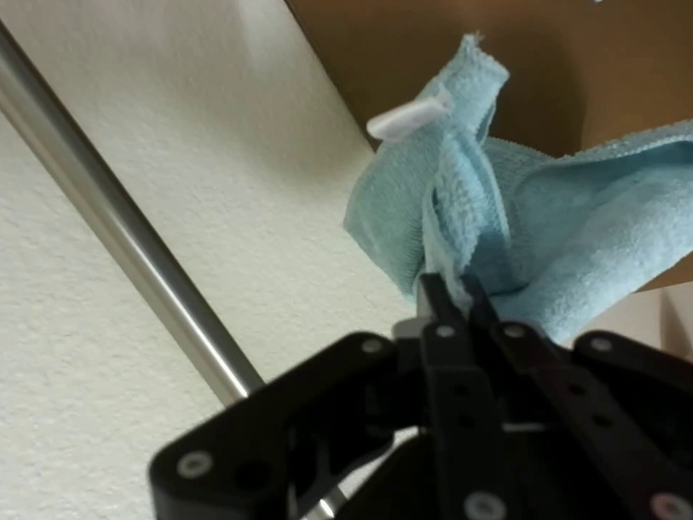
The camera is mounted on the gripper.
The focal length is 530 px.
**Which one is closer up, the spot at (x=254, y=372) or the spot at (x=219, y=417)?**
The spot at (x=219, y=417).

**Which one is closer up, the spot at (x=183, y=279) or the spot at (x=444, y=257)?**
The spot at (x=444, y=257).

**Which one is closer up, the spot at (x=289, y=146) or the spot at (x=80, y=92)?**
The spot at (x=80, y=92).

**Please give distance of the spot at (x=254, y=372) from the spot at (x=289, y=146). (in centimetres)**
Approx. 20.5 centimetres.

